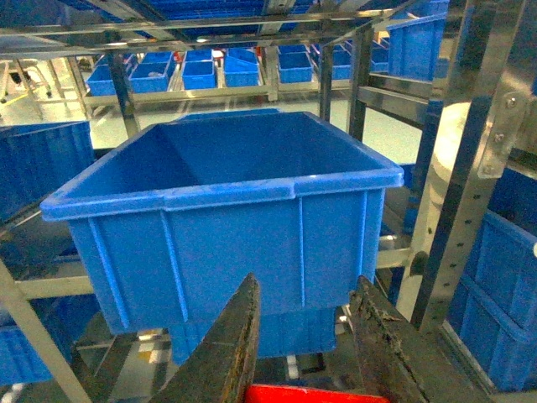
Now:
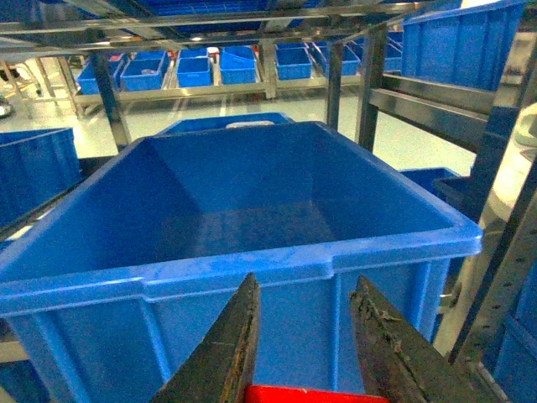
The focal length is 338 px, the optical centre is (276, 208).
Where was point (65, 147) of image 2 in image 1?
[82, 137]
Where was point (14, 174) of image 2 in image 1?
[40, 157]
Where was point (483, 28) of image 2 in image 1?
hidden
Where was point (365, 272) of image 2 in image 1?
[320, 199]
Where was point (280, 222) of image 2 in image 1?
hidden
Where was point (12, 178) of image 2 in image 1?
[38, 161]
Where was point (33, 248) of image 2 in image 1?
[82, 185]
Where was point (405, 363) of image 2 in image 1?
on the gripper
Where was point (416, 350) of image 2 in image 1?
on the gripper
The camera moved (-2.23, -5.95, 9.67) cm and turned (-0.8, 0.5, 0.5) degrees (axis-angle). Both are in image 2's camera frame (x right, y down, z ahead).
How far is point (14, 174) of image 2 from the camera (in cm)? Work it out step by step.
In image 1: (40, 157)
Lens distortion: small
With the camera's turn undone = (40, 157) rotated by (0.8, -0.5, -0.5) degrees = (35, 154)
Shift in x = 35 - 14 = 21 px
Pixels from centre = 35 - 276 = -241 px
Depth = (focal length · move right - pixels from centre · move ahead) / shift = (338 · (-2.23) - (-241) · 9.67) / 21 = (-753.74 - (-2330.47)) / 21 = 1576.73 / 21 = 75.1 cm
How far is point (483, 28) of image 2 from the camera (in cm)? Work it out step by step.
In image 1: hidden, so can't triangulate
Estimated depth ≈ 68.0 cm
